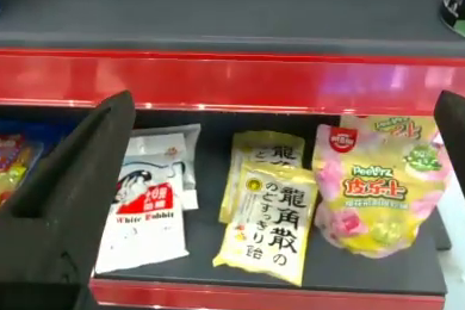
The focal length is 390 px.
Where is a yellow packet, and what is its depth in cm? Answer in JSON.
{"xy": [262, 248], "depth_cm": 59.1}
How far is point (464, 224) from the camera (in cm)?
118.4
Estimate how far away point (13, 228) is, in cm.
7.5
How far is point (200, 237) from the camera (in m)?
0.625
